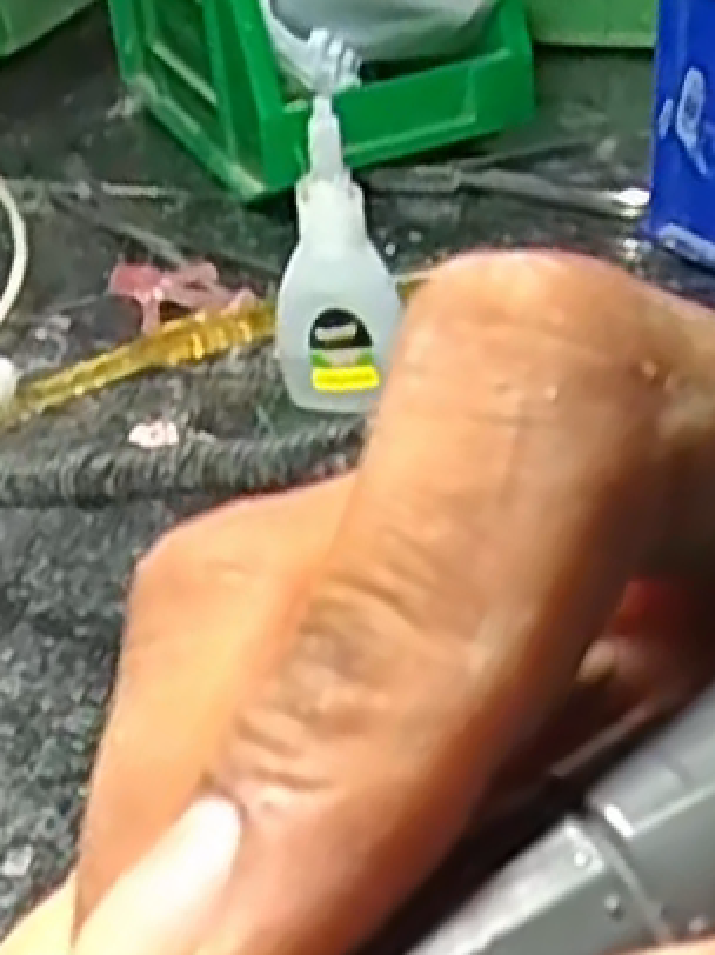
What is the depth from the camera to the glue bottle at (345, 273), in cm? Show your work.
Edges: (337, 121), (291, 401)
Real size parallel to the image plane ≈ 7.5 cm
Size in the image = √((337 − 291)² + (401 − 121)²) = 284 px
Focal length ≈ 1520 px
Distance from the camera = focal length × real size / size in the image = 1520 × 7.5 / 284 = 40.1 cm
